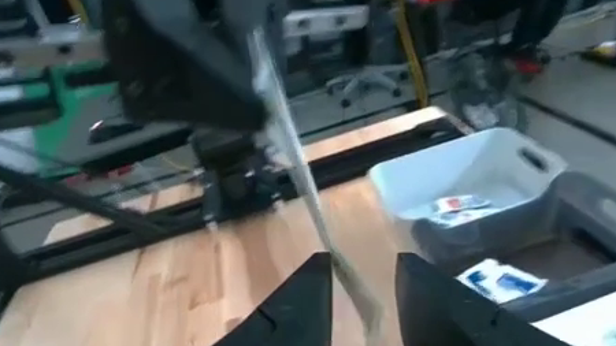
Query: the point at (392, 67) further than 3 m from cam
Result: Yes.
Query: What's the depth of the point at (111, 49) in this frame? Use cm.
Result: 17.0 cm.
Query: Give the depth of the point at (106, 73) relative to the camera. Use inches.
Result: 7.3 in.
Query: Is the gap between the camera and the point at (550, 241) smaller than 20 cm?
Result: No.
